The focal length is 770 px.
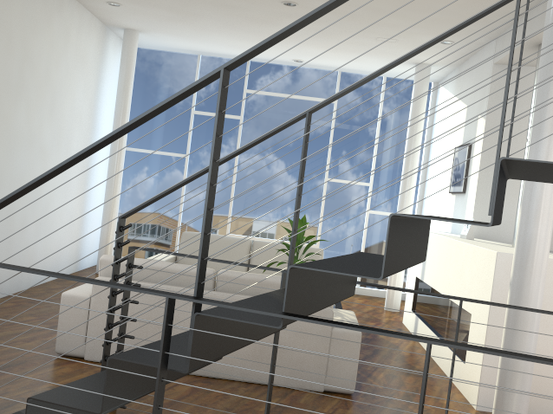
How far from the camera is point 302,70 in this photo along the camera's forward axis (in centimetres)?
847

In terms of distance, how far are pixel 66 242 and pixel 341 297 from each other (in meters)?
4.85

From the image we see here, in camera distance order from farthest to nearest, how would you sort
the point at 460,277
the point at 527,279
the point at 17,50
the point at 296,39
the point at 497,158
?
the point at 296,39, the point at 17,50, the point at 460,277, the point at 527,279, the point at 497,158

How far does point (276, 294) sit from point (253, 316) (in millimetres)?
530

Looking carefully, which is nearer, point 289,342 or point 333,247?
point 289,342

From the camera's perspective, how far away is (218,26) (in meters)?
6.82

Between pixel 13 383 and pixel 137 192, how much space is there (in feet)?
16.9

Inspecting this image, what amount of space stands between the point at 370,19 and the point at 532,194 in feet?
9.58

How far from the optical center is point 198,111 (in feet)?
27.8

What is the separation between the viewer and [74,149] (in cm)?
690

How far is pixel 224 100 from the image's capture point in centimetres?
210

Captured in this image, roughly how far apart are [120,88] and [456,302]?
4140 mm

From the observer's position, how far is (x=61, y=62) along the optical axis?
628 cm

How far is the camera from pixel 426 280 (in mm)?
5893

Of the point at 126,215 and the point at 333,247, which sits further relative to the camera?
the point at 333,247

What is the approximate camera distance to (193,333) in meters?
2.08

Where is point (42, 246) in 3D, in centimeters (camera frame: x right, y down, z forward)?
(-194, 33, 634)

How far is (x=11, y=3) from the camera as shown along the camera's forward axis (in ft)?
16.8

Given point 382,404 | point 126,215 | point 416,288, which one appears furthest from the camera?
point 416,288

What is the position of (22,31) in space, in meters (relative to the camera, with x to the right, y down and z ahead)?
(-1.77, -1.23, 5.38)

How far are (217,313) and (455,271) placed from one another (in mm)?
3141

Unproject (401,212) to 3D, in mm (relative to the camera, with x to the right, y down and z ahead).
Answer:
(1207, 55, 7422)
